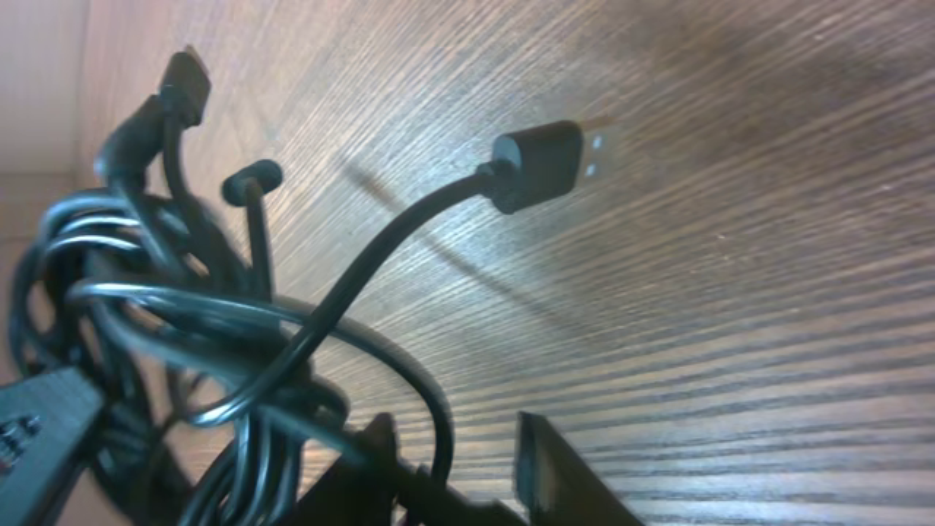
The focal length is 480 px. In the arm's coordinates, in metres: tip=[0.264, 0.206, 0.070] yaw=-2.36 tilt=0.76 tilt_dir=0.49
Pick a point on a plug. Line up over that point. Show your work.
Plug: at (560, 162)
Going straight down, the gripper lands at: (631, 329)
Gap right in the image ≈ -0.019 m
Gap up in the image ≈ 0.053 m
Image right, in the arm's axes = (cos(yaw), sin(yaw)) = (cos(-2.36), sin(-2.36)) = (-0.710, -0.704)
Image up, in the arm's axes = (-sin(yaw), cos(yaw)) = (0.704, -0.710)
Move = gap right · image right + gap up · image up = -0.019 · (-0.710, -0.704) + 0.053 · (0.704, -0.710) = (0.051, -0.024) m
Target = tip + move = (0.264, 0.206) + (0.051, -0.024) = (0.315, 0.182) m
Length of the move = √(0.051² + (-0.024)²) = 0.056 m
Lined up before moving (within 0.02 m)? 0.056 ≥ 0.02, so no
